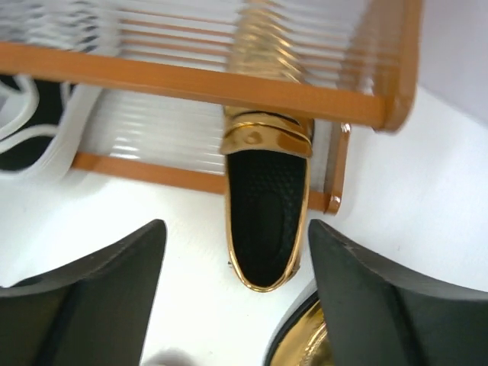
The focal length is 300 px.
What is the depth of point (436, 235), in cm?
32.2
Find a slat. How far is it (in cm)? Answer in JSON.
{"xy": [212, 87], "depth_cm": 19.0}
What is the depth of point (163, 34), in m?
0.36
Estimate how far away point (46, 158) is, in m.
0.29
